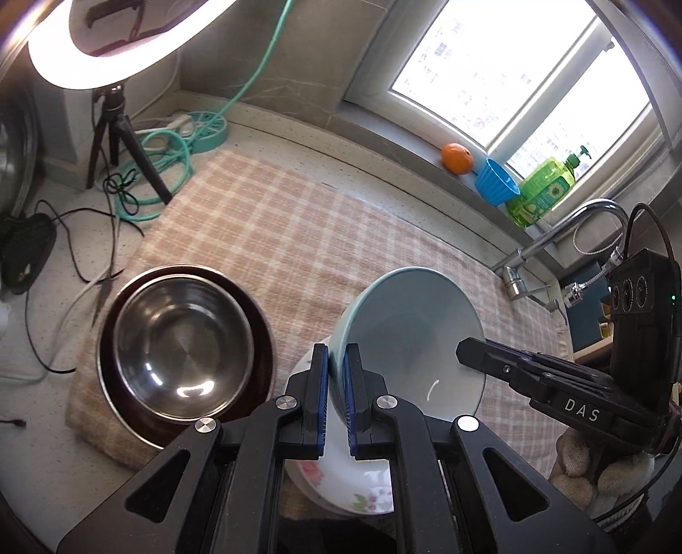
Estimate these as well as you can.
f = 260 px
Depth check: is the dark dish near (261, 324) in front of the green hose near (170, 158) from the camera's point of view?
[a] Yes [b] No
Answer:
a
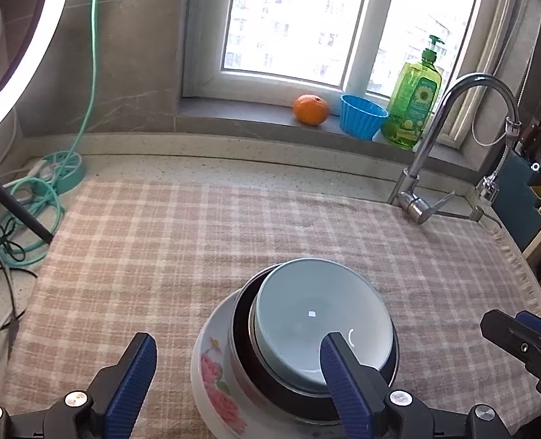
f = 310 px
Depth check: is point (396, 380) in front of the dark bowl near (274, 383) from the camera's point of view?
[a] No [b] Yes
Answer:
a
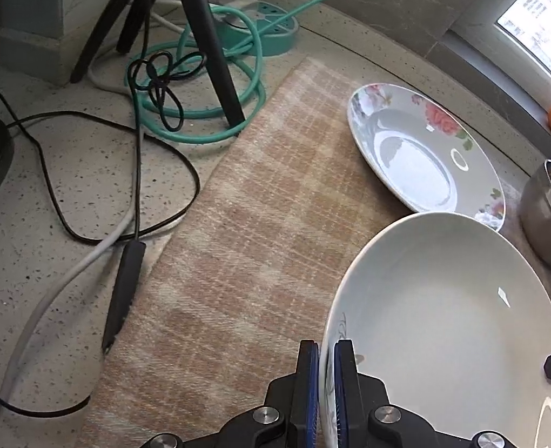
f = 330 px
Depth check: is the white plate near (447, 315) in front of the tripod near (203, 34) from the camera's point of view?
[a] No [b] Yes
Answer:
b
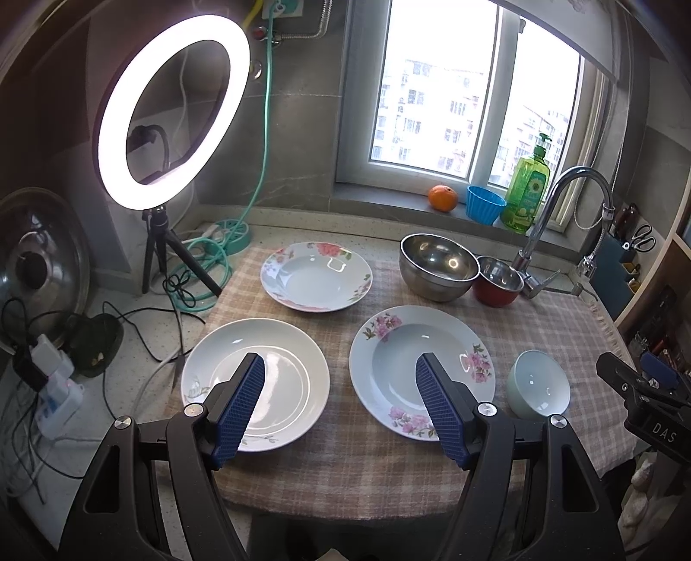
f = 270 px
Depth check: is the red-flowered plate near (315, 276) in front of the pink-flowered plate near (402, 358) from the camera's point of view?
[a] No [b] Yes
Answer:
a
